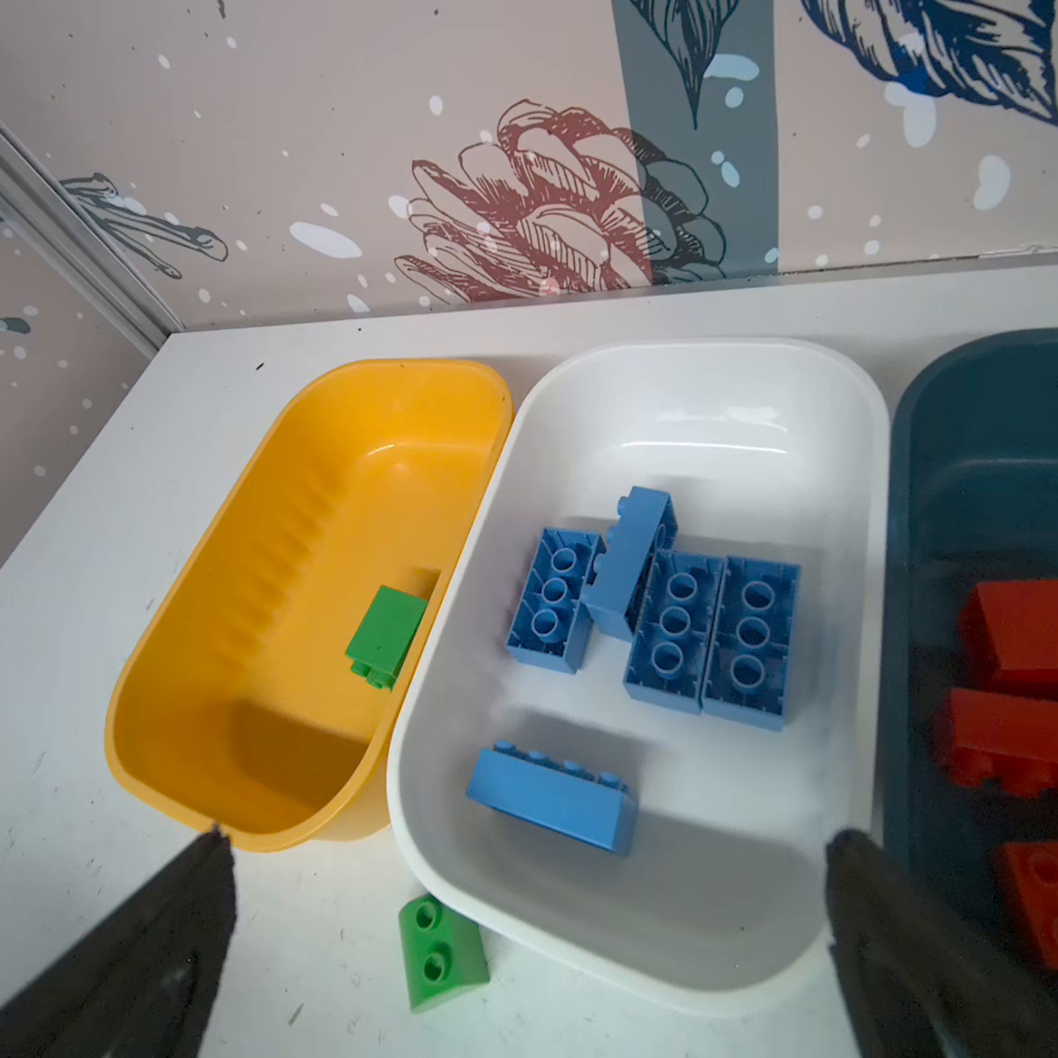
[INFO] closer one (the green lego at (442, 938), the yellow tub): green lego
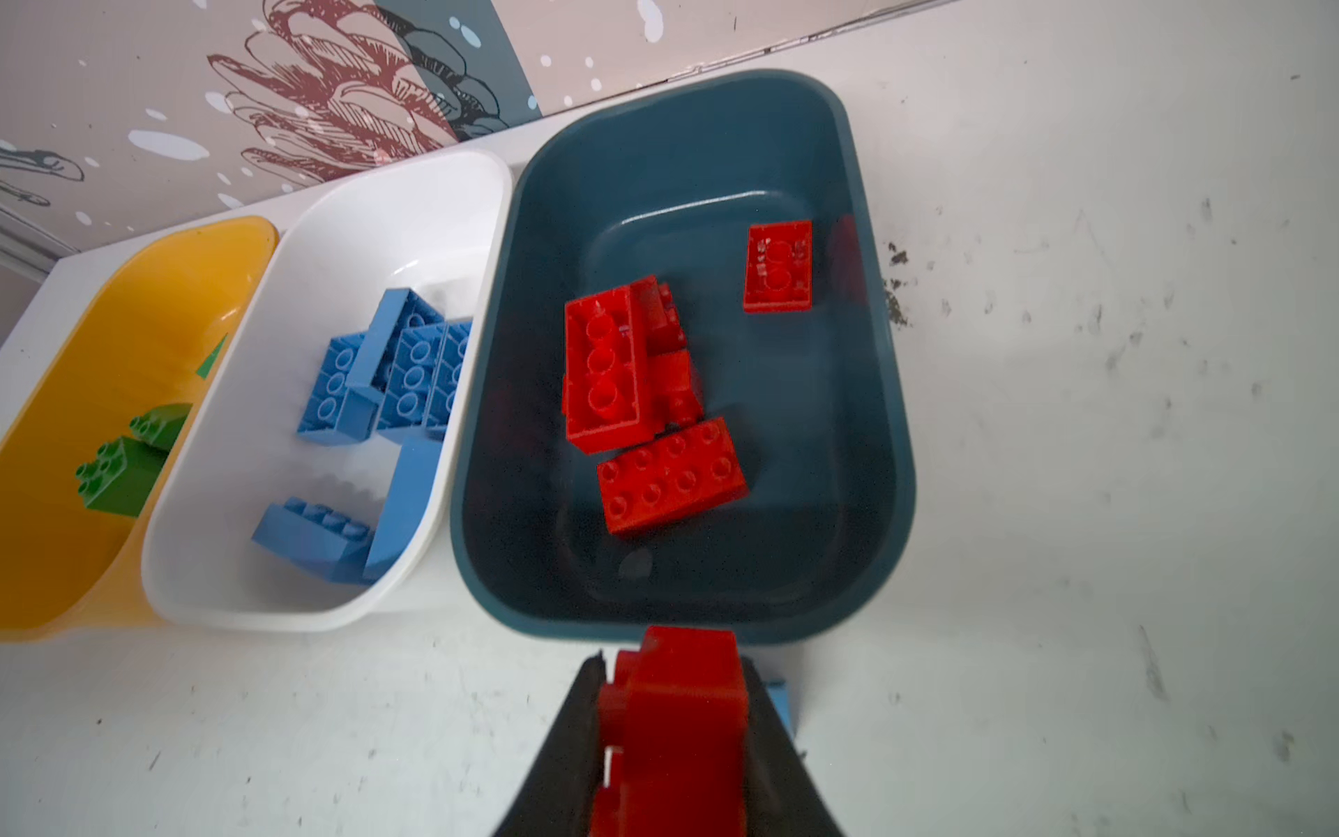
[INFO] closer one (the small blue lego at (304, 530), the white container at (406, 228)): small blue lego
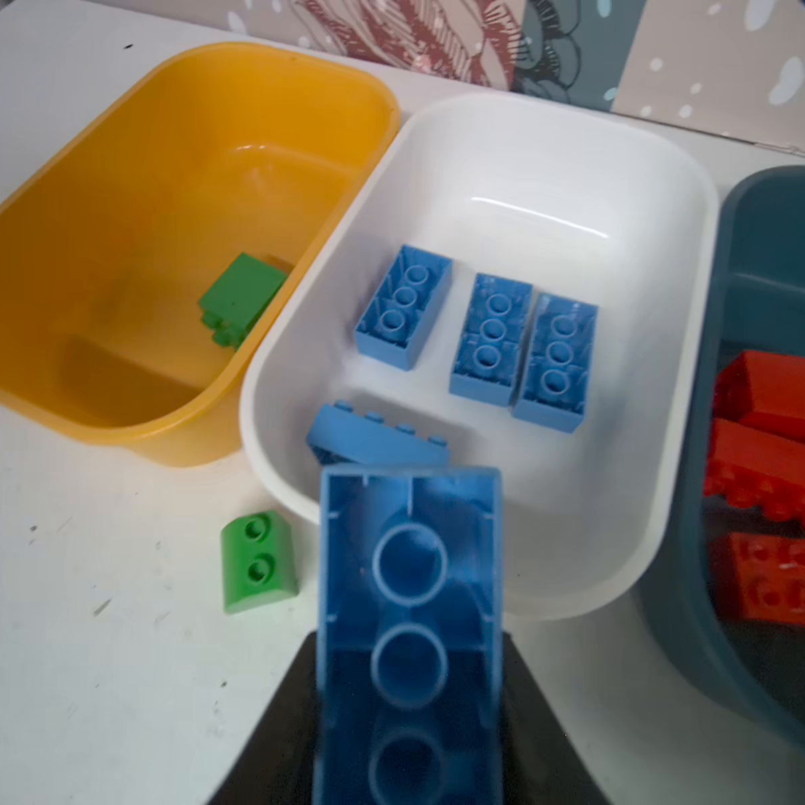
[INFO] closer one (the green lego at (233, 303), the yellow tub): green lego
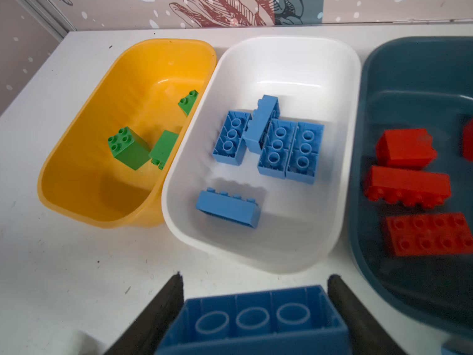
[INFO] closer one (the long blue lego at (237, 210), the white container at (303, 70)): long blue lego
